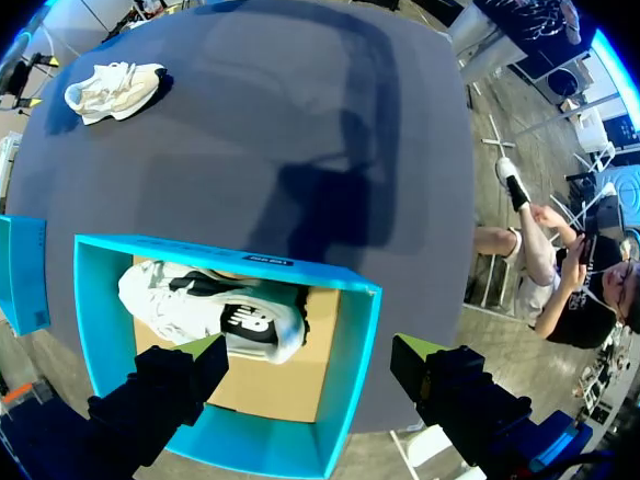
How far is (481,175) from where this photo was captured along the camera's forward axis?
1226mm

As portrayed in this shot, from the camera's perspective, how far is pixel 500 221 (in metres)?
1.246

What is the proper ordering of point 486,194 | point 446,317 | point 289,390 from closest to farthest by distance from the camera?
point 289,390, point 446,317, point 486,194

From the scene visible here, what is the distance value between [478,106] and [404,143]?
1.649 meters

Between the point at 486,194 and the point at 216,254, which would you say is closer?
the point at 216,254

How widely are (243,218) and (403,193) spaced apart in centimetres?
25.2

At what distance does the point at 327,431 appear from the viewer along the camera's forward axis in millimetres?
245

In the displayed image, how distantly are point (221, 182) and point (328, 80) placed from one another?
257 mm

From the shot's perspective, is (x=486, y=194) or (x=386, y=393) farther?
(x=486, y=194)

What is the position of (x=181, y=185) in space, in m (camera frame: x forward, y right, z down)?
(0.318, -0.221, -0.090)

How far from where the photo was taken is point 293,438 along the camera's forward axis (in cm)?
27.7

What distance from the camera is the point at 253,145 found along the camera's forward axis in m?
0.330

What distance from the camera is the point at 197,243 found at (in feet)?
1.049

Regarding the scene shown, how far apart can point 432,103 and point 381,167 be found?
0.200 meters

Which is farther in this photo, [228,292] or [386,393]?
[386,393]

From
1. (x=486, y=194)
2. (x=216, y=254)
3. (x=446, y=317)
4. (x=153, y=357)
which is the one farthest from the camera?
(x=486, y=194)

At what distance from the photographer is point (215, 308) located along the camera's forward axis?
0.223 m

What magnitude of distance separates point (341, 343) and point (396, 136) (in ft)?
1.103

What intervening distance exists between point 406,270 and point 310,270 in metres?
0.186

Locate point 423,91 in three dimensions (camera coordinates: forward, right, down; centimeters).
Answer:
(36.2, 21.0, -29.9)

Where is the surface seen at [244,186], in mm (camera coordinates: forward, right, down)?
(328, -111, -80)

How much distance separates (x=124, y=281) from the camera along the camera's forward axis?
24.0cm

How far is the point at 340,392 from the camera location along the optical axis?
24.0 cm
